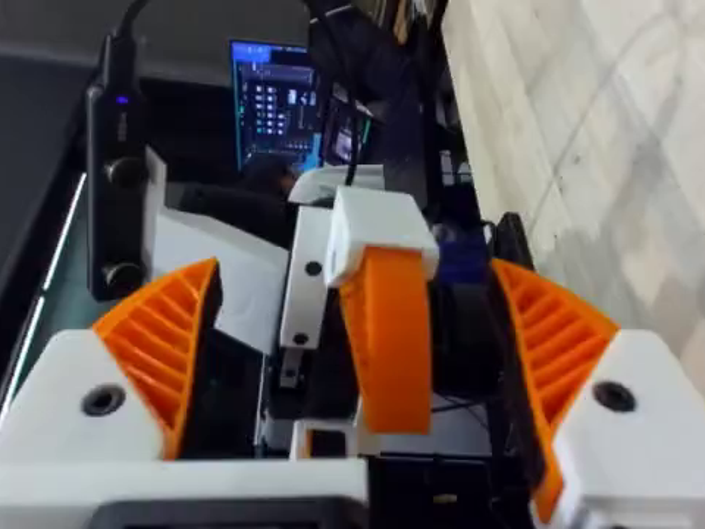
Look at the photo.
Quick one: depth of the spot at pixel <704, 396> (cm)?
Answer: 25.4 centimetres.
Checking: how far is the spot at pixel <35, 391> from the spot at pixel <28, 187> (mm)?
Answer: 3374 millimetres.
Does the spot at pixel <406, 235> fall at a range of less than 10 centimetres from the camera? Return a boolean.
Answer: False
